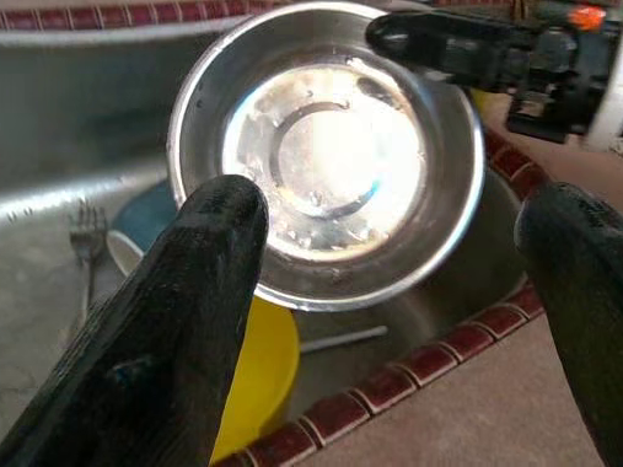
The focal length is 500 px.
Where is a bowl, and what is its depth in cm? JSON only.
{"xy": [361, 150], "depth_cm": 25.6}
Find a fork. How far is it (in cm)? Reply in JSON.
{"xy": [89, 224], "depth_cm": 39.0}
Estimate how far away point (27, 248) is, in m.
0.368
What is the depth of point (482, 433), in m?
0.158
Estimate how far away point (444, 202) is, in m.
0.240
